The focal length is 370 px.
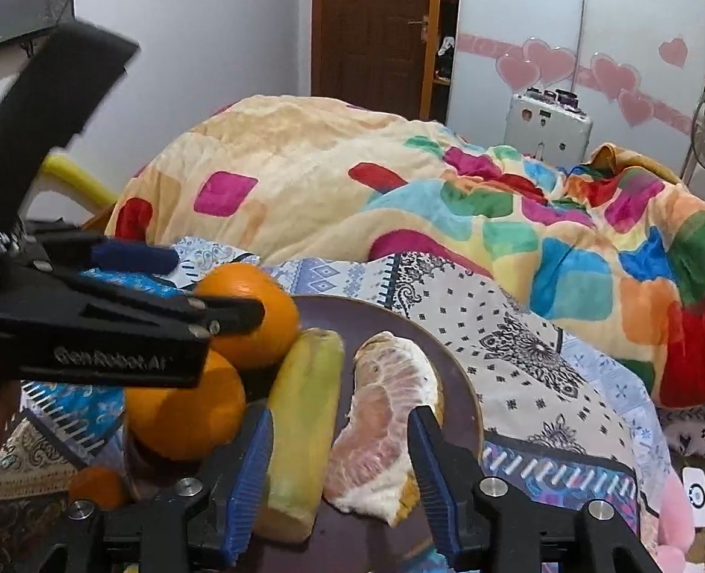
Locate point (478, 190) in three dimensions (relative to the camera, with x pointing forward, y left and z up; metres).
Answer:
(0.604, -0.216, 0.168)

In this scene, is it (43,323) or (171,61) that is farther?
(171,61)

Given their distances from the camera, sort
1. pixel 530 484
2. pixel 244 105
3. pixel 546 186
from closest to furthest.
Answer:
1. pixel 530 484
2. pixel 244 105
3. pixel 546 186

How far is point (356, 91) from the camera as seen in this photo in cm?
235.3

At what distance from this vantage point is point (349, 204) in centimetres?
49.6

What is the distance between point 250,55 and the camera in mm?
1826

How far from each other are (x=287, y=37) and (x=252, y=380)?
102.82 inches

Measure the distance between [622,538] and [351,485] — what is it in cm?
12.7

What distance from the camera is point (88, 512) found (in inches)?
2.08

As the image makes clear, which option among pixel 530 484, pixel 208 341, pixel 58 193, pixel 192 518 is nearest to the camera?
pixel 192 518

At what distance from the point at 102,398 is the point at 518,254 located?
1.478 feet

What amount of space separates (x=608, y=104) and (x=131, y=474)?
210.2cm

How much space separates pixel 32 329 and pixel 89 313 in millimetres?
21

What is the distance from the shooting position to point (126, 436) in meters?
0.157

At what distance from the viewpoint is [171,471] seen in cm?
15.4

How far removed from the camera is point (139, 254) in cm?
18.3

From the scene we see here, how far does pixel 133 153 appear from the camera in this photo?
128.1 cm

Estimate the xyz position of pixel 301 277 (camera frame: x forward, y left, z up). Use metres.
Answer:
(0.405, 0.055, 0.010)

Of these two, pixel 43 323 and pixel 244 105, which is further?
pixel 244 105

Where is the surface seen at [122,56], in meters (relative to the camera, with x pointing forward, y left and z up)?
(0.075, 0.062, 0.066)

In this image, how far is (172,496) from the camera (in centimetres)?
6.3

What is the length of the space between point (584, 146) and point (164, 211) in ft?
4.959

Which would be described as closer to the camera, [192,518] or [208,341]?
[192,518]
